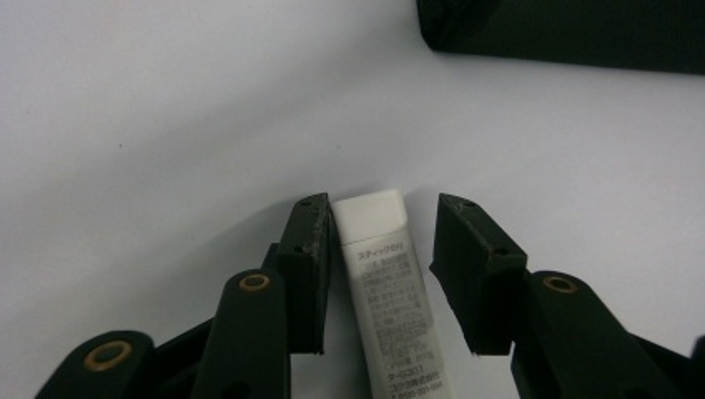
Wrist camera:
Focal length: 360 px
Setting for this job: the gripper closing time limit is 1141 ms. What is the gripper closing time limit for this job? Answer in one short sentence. The gripper closing time limit is 1141 ms.
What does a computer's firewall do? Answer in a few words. Filters network traffic
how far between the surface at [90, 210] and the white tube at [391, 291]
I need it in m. The Euclidean distance from the surface at [90, 210] to the white tube at [391, 291] measures 0.09 m.
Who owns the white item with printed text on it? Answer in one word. Unknown
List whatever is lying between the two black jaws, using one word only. Gluestick
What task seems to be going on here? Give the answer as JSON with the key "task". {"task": "picking up a white stick with a gripper"}
